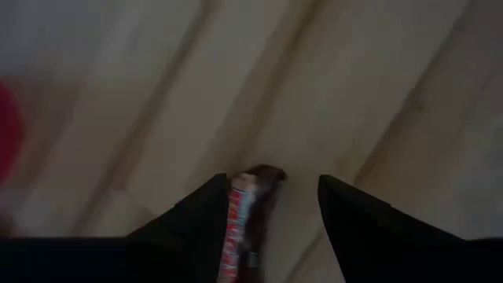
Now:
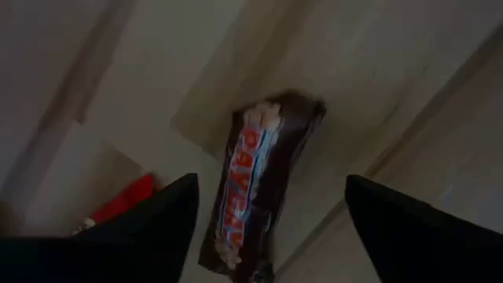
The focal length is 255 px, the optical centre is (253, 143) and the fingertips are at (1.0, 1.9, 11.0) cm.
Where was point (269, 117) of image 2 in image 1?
[248, 183]
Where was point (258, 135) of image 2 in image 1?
[241, 196]
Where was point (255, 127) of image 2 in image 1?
[239, 190]
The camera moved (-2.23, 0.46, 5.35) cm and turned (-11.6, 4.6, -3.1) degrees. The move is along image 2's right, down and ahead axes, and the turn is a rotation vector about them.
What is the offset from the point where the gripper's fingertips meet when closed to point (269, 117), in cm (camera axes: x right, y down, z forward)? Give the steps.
Same point in image 1: (248, 183)
Lens distortion: small
With the camera's turn undone = (248, 183) rotated by (11.6, -4.6, 3.1) degrees = (227, 130)
Parallax in x = 227 - 269 = -42 px
Pixels from centre = 227 - 253 = -26 px
Depth = (focal length * move right - pixels from centre * move ahead) / parallax = (255 * (-2.23) - (-26) * 5.35) / (-42) = (-568.65 - (-139.1)) / (-42) = -429.55 / (-42) = 10.2 cm
Right of the camera = (x - centre x) * depth / focal length = (269 - 253) * 10.2 / 255 = 0.6 cm
Down from the camera = (y - centre y) * depth / focal length = (117 - 143) * 10.2 / 255 = -1.0 cm
From the fingertips = (right, down, depth) - fingertips = (0.6, -1.0, 10.2) - (1.0, 1.9, 11.0) = (-0.4, -2.9, -0.8) cm
Between the fingers? no
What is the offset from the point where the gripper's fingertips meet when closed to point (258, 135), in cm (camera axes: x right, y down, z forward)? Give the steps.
Same point in image 1: (241, 196)
Lens distortion: small
With the camera's turn undone = (241, 196) rotated by (11.6, -4.6, 3.1) degrees = (219, 143)
Parallax in x = 219 - 258 = -39 px
Pixels from centre = 219 - 253 = -34 px
Depth = (focal length * move right - pixels from centre * move ahead) / parallax = (255 * (-2.23) - (-34) * 5.35) / (-39) = (-568.65 - (-181.9)) / (-39) = -386.75 / (-39) = 9.9 cm
Right of the camera = (x - centre x) * depth / focal length = (258 - 253) * 9.9 / 255 = 0.2 cm
Down from the camera = (y - centre y) * depth / focal length = (135 - 143) * 9.9 / 255 = -0.3 cm
From the fingertips = (right, down, depth) - fingertips = (0.2, -0.3, 9.9) - (1.0, 1.9, 11.0) = (-0.8, -2.2, -1.1) cm
Between the fingers? no
